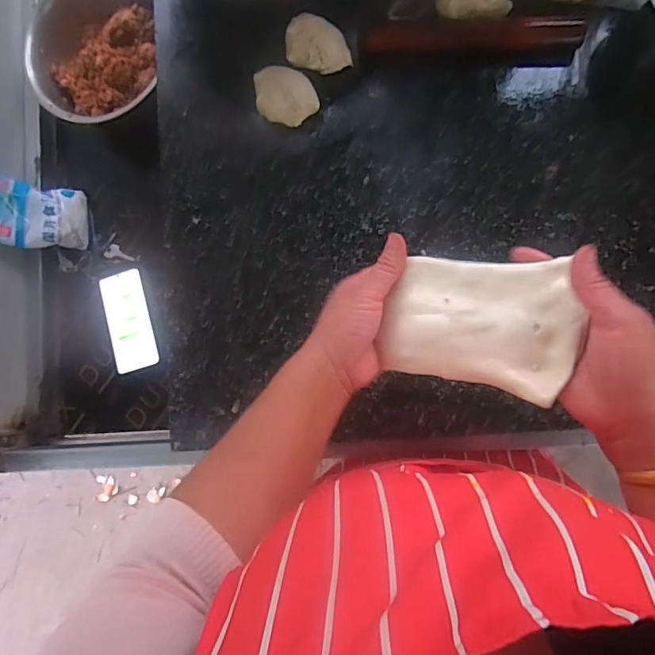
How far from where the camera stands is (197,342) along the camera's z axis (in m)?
0.533

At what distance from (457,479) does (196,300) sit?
0.370m

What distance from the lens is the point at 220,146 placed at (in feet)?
1.786

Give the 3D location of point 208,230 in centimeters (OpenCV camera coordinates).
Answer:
(-13.6, -11.0, 53.9)

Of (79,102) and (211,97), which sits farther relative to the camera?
(79,102)

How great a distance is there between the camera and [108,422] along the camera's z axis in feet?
2.493

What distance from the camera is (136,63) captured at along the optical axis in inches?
28.22

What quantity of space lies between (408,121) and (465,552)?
453 millimetres

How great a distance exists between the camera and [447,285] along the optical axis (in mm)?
373

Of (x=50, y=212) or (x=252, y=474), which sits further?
(x=50, y=212)

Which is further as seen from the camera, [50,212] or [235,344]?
[50,212]

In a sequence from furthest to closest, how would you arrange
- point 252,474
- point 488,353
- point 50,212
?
point 50,212
point 488,353
point 252,474

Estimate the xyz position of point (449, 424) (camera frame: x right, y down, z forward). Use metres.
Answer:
(0.125, 0.100, 0.488)

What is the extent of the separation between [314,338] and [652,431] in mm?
234

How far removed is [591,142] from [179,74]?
463 mm

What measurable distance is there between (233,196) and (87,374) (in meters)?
0.427

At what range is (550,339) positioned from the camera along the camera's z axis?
34.6 cm

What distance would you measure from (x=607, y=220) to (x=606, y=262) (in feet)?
0.141

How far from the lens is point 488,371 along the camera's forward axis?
35.9cm

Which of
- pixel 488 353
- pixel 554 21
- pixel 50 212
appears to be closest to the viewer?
pixel 488 353

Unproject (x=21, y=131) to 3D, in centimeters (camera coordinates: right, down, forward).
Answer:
(-50.2, -32.2, 78.0)

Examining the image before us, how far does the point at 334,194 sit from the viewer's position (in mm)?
523

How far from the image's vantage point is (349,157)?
1.722ft
